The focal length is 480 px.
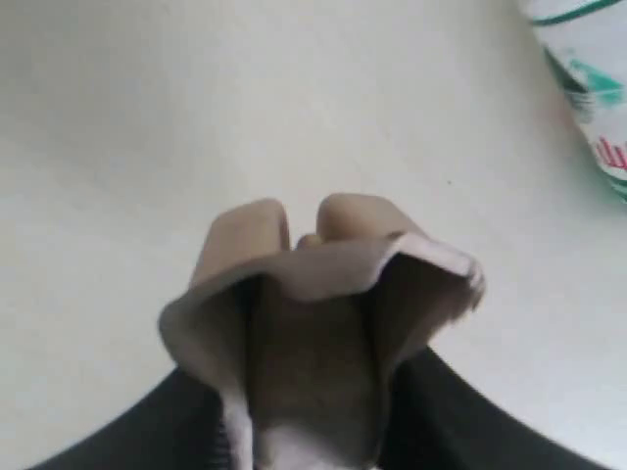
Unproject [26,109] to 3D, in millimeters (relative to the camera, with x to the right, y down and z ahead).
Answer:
(-85, -32, 146)

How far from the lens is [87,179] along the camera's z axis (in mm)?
155

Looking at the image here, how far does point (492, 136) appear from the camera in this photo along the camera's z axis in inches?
6.49

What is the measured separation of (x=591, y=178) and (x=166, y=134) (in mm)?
148

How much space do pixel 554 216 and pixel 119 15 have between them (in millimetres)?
159

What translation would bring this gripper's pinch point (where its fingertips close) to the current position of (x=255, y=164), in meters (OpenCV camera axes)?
(-0.018, -0.049, 0.039)

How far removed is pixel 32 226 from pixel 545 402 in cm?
20.7

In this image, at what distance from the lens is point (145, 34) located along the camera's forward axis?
0.14 m

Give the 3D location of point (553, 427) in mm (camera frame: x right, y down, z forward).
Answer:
(103, 90, 208)

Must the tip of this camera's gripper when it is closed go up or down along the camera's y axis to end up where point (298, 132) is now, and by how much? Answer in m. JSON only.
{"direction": "up", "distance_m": 0.059}

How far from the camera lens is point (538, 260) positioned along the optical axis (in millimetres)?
182

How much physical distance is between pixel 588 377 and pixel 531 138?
107 millimetres

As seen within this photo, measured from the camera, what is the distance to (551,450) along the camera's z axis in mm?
60

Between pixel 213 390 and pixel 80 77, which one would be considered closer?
pixel 213 390

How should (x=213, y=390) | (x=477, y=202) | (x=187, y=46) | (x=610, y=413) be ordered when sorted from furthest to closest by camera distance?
1. (x=610, y=413)
2. (x=477, y=202)
3. (x=187, y=46)
4. (x=213, y=390)

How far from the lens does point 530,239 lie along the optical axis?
179 mm

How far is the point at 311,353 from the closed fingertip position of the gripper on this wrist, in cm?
3.1

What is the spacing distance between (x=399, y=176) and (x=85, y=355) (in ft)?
0.42

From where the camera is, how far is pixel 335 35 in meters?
0.15

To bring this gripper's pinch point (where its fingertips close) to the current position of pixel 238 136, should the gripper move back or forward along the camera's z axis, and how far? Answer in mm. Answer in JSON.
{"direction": "forward", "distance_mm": 35}

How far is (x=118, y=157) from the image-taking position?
15.4 centimetres

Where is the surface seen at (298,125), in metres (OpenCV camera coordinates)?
(-0.004, -0.029, 0.157)

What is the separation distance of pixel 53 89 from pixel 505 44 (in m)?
0.14

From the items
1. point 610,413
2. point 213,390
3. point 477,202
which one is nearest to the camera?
point 213,390

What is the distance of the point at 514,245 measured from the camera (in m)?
0.18

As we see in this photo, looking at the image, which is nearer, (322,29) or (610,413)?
(322,29)

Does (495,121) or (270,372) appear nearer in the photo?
(270,372)
